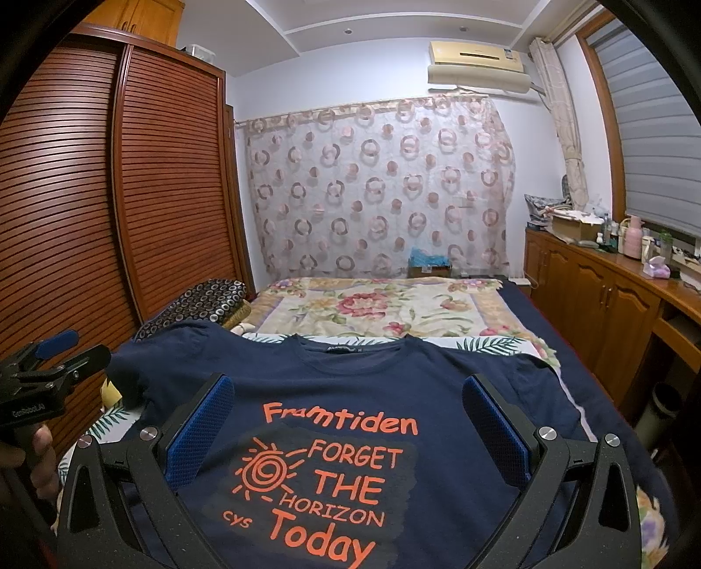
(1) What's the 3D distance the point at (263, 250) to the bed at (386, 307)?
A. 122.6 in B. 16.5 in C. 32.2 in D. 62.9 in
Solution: D
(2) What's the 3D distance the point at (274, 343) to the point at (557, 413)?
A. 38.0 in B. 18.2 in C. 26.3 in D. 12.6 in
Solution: B
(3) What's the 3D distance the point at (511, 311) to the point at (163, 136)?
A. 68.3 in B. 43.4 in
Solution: A
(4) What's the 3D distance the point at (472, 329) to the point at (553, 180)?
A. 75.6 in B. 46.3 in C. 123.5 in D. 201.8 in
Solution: A
